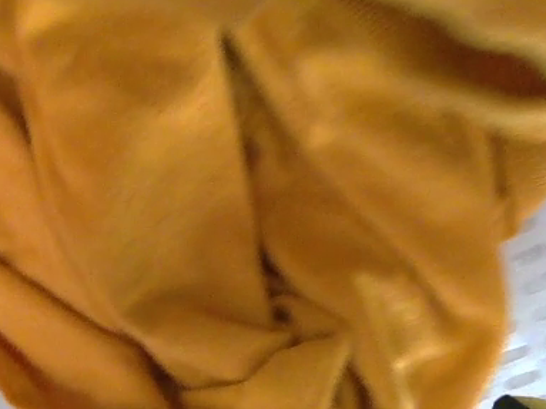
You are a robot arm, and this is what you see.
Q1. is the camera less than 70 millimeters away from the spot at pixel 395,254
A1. Nope.

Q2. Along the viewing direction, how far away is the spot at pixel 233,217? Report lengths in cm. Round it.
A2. ~13 centimeters.

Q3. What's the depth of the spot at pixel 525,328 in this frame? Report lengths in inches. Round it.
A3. ~7 inches.

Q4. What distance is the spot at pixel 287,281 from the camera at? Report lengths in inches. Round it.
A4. ~5 inches.

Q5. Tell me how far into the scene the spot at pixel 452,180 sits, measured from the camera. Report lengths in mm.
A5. ~139 millimeters.

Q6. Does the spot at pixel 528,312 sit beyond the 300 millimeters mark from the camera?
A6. Nope.

